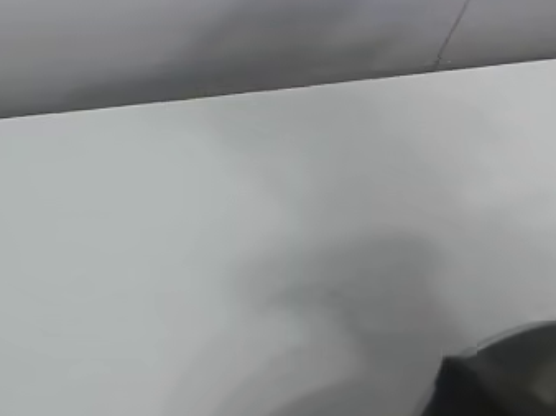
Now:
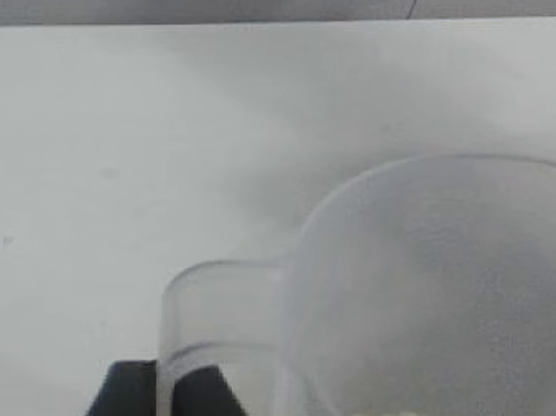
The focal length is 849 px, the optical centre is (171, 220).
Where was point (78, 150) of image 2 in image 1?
[119, 219]
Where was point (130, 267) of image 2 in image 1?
[142, 327]
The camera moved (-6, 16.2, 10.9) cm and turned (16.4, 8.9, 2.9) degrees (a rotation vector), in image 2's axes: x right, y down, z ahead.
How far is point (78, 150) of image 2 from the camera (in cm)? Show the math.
Same point in image 1: (119, 219)
Lens distortion: small
Without the rotation = (119, 219) rotated by (-16.4, -8.9, -2.9) degrees = (-15, 478)
Shift in y = 478 - 150 = 328 px
Pixels from centre = 478 - 220 = 258 px
Depth = (focal length × move down - pixels from centre × move ahead) / shift = (849 × 16.2 - 258 × 10.9) / 328 = (13753.8 - 2812.2) / 328 = 10941.6 / 328 = 33.4 cm
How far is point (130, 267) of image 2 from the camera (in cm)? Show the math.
Same point in image 1: (142, 327)
Lens distortion: small
Without the rotation = (142, 327) rotated by (-16.4, -8.9, -2.9) degrees = (12, 601)
Shift in y = 601 - 267 = 334 px
Pixels from centre = 601 - 220 = 381 px
Depth = (focal length × move down - pixels from centre × move ahead) / shift = (849 × 16.2 - 381 × 10.9) / 334 = (13753.8 - 4152.9) / 334 = 9600.9 / 334 = 28.7 cm
